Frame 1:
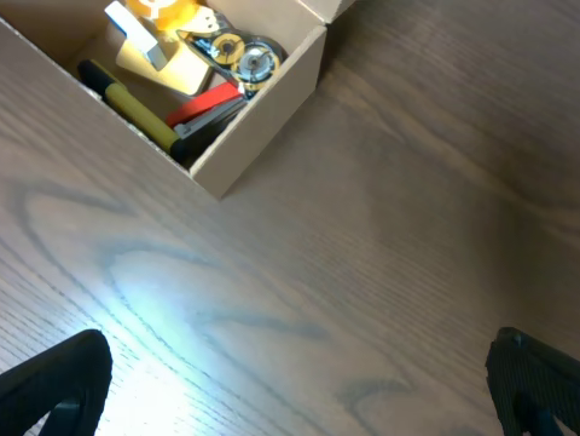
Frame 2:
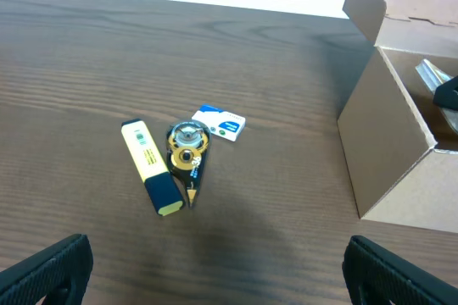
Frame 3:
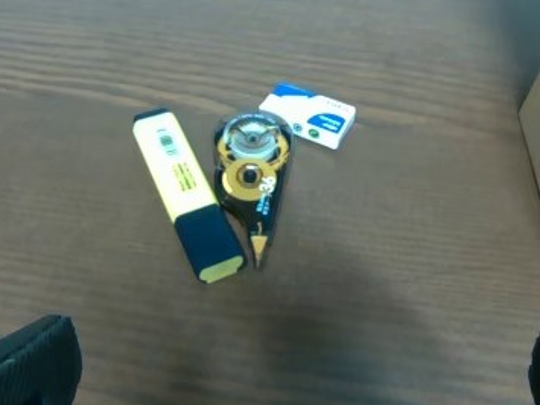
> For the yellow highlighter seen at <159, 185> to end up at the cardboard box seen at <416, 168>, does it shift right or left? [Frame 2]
right
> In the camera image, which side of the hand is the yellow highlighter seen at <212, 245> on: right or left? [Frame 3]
left
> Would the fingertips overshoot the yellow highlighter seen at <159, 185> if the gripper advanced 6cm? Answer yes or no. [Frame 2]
no
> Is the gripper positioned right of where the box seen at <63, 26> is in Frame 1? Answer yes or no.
yes
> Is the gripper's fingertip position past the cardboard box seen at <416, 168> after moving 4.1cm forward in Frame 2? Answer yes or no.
no
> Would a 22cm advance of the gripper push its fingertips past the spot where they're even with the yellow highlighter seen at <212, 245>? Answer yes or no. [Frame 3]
yes
